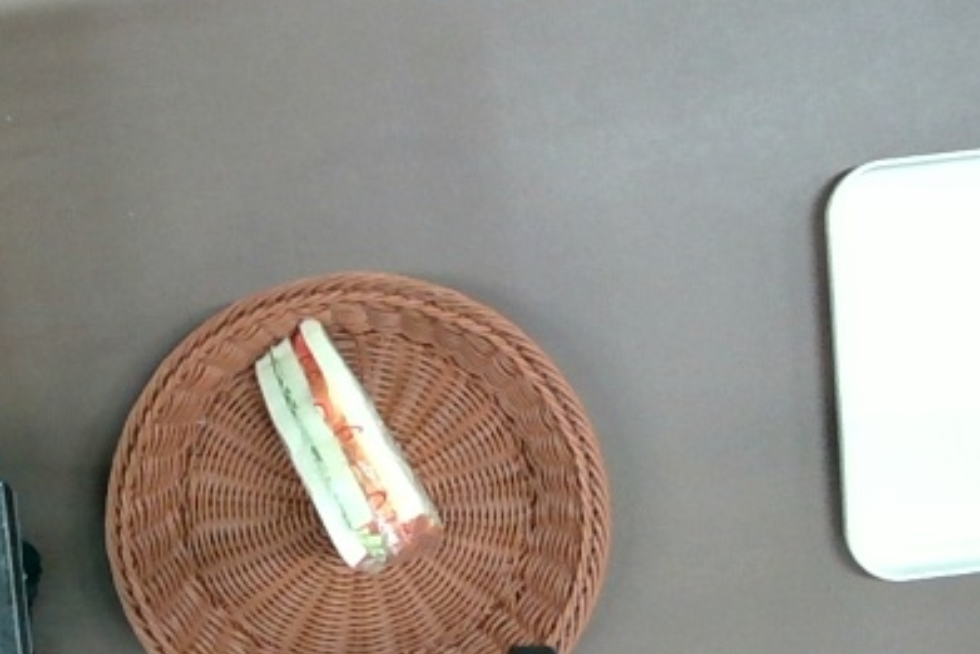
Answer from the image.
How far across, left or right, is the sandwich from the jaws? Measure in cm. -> right 1.1
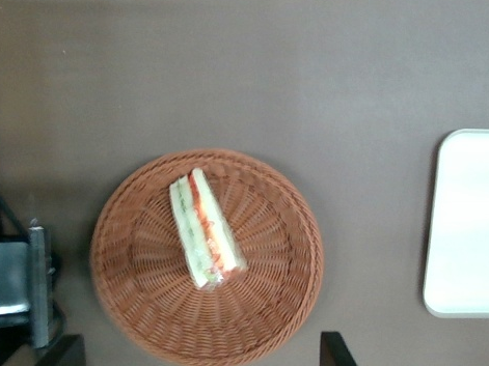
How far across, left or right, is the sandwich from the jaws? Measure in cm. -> left 4.7
